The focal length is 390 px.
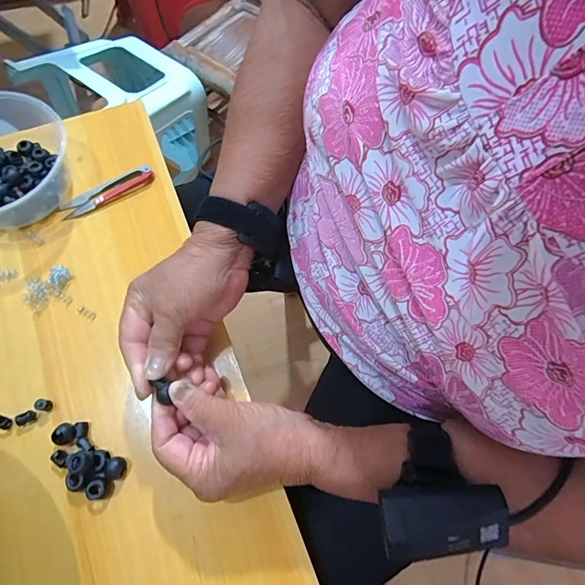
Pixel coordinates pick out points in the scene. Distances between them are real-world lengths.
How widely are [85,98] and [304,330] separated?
34.04 inches

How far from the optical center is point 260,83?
0.962 ft

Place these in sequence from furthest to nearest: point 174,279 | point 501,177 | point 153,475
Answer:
1. point 153,475
2. point 174,279
3. point 501,177

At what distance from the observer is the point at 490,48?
153 mm

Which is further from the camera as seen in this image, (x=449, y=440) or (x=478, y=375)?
(x=449, y=440)

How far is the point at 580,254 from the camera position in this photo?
15.1cm

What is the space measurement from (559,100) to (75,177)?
43.2cm

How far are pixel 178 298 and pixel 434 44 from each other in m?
0.22

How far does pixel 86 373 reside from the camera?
352 millimetres

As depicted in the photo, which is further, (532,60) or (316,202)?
(316,202)

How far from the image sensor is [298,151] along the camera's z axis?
0.31m

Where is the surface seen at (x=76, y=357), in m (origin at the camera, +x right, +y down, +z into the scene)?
(-0.196, 0.059, 0.355)

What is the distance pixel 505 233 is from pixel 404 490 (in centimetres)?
16.0

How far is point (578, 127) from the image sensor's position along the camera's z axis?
0.14 meters

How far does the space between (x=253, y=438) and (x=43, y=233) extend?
307 mm

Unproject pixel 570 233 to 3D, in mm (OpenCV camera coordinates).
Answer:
(108, -23, 151)

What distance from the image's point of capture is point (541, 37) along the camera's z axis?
0.14m

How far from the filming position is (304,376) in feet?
2.75

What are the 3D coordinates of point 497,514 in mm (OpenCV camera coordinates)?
(113, 122, 215)

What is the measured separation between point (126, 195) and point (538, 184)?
0.38 m

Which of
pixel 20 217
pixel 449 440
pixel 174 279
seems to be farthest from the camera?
pixel 20 217

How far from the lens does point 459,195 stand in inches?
7.46

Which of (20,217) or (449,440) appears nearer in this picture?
(449,440)
